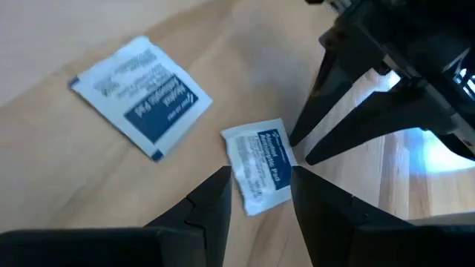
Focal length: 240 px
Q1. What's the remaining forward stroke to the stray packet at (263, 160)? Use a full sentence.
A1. The approach depth from the fingertips to the stray packet at (263, 160) is about 0.038 m.

